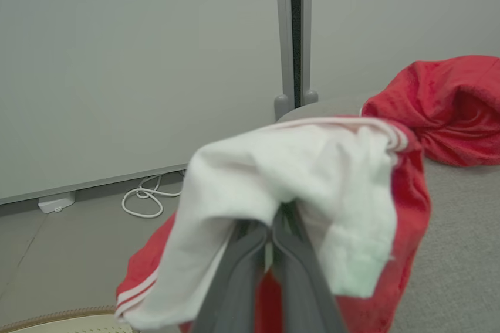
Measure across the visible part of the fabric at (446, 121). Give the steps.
Actual size ≈ 10.8 cm
Opposite edges: (443, 61), (449, 163)
Apparent size = √((449 − 443)² + (163 − 61)²) = 102 px
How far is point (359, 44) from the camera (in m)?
0.693
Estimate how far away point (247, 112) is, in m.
0.760
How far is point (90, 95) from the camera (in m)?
0.655
